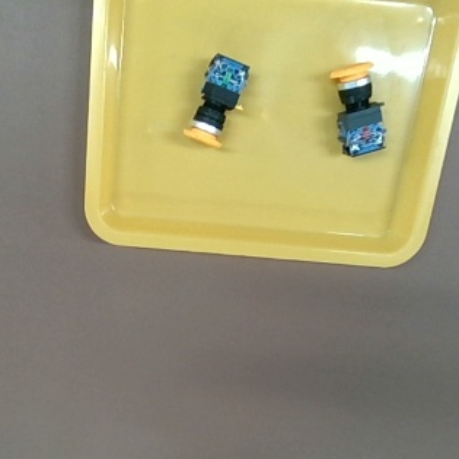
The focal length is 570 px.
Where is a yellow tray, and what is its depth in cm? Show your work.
Location: (267, 216)
Edge pixels: (90, 90), (453, 119)
Apparent size = √((453 − 90)² + (119 − 90)²) = 364 px
Real size ≈ 33.5 cm
Depth = focal length × real size ÷ apparent size = 570 × 33.5 ÷ 364 = 52.5 cm
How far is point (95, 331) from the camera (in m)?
0.61
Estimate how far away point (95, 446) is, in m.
0.65
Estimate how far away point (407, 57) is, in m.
0.52
